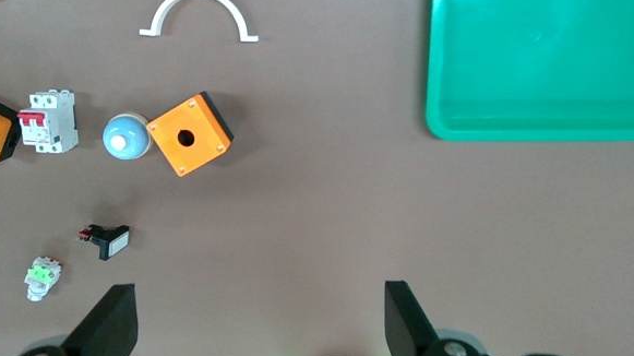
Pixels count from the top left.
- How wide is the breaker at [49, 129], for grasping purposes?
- Around 64 mm
